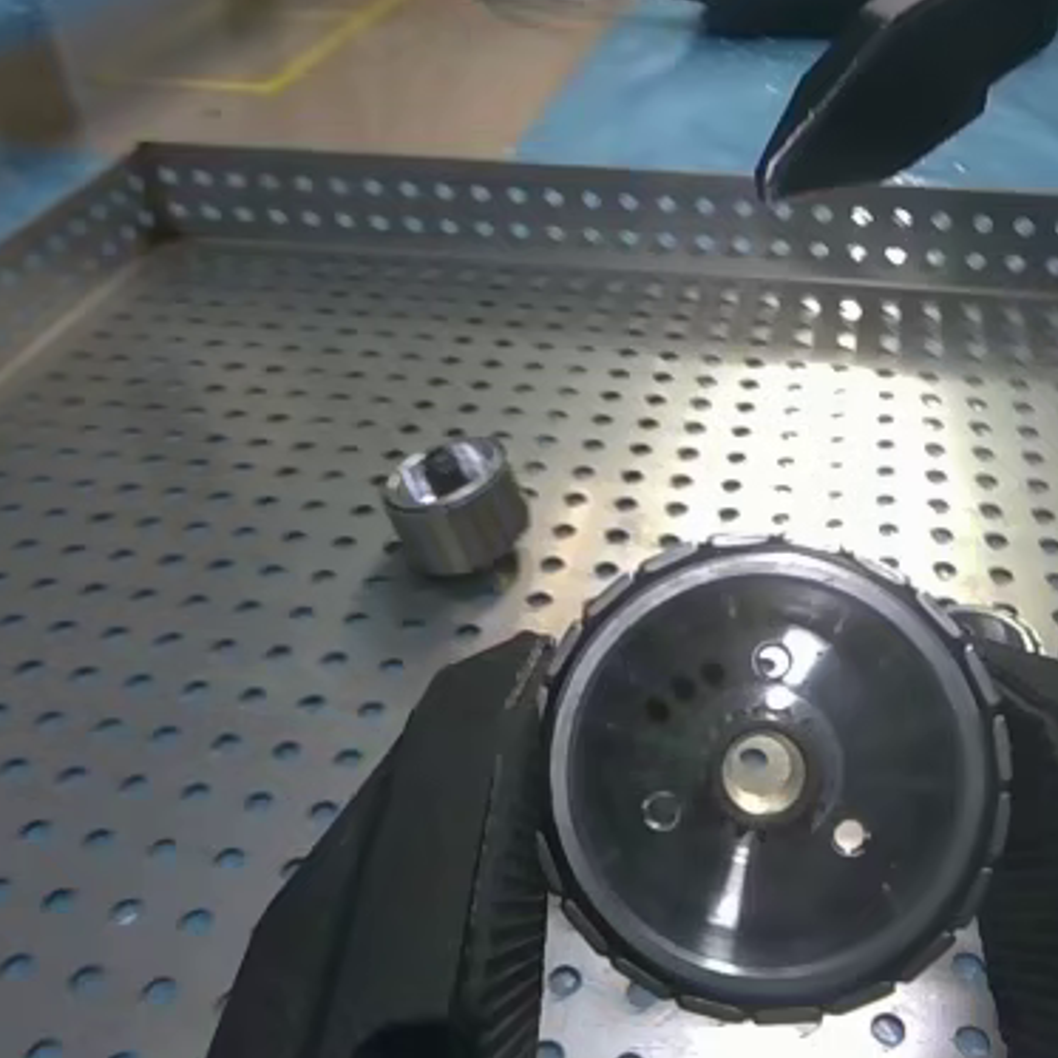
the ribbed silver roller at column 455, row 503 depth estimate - 27.3 centimetres
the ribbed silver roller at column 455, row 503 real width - 3.1 centimetres
